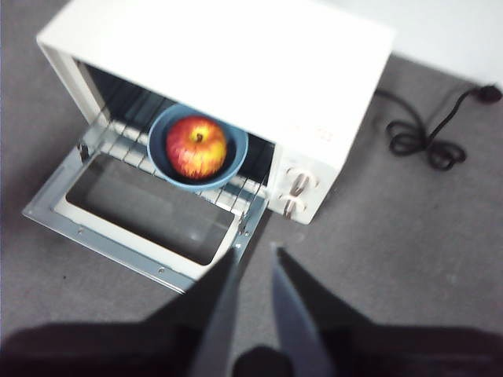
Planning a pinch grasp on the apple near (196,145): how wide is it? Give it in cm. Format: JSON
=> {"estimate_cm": 7}
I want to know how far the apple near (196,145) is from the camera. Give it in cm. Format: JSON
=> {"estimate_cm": 41}
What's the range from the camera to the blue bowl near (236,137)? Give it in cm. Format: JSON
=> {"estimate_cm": 45}
